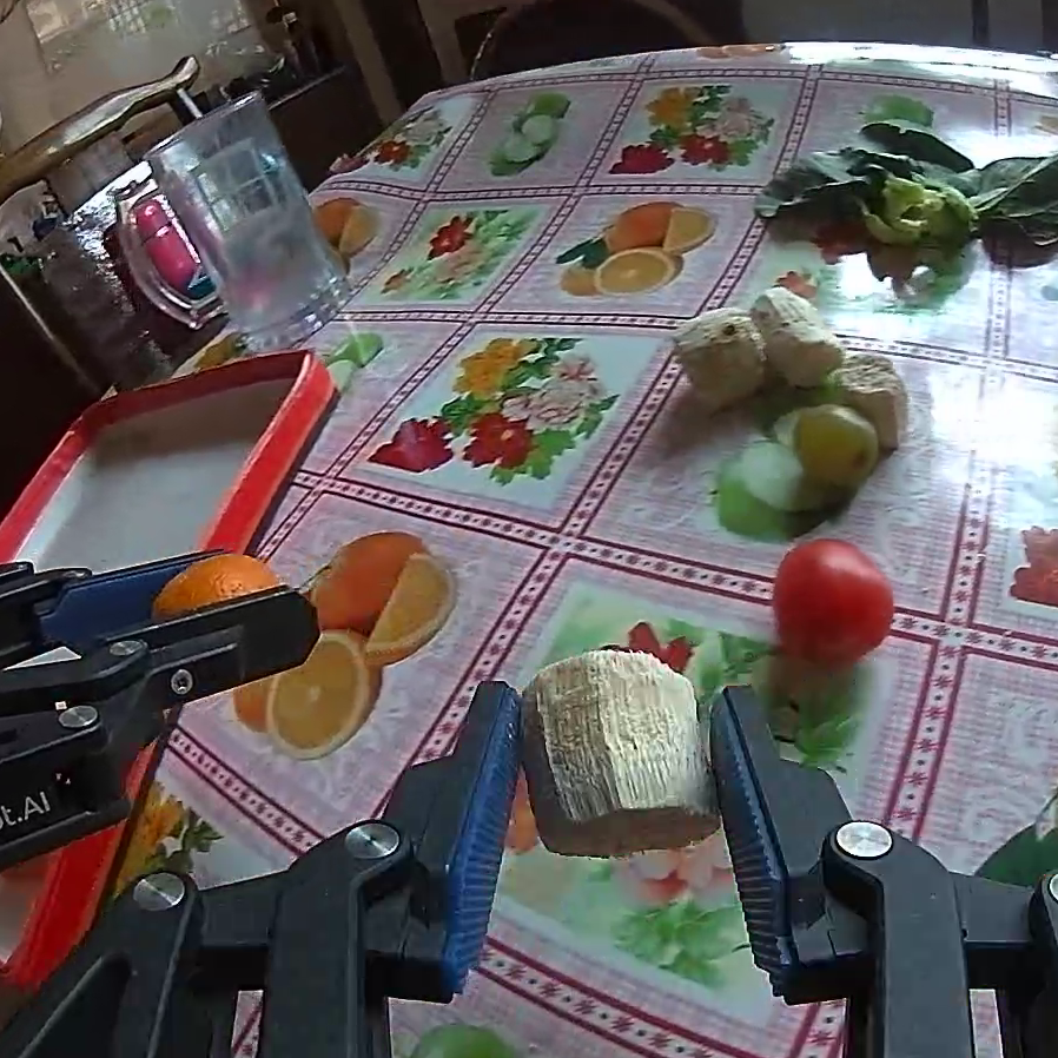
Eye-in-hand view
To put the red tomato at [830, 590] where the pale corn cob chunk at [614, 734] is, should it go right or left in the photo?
Left.
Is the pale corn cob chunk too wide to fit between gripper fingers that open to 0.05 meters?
Nope.
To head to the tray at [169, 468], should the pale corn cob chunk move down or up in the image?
Up.
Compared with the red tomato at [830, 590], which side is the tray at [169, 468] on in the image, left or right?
Left.
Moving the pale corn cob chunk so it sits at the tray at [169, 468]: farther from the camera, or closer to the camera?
Farther.
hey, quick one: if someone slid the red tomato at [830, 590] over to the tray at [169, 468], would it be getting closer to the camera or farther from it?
Farther.
